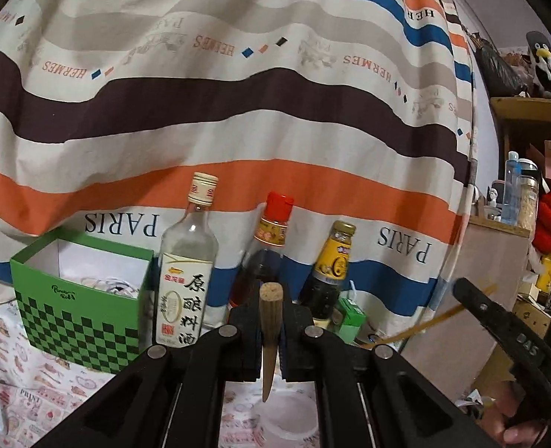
### Between pixel (191, 104) and pixel (153, 246), what's closest to the camera?
Pixel (191, 104)

### Between pixel (206, 75) and pixel (293, 397), what's closest to the camera?
Pixel (206, 75)

### Between pixel (364, 186) and pixel (243, 165), what's closest to the camera?
Pixel (243, 165)

### So how far away from us is pixel (274, 423) in this picture (cm)?
24.1cm

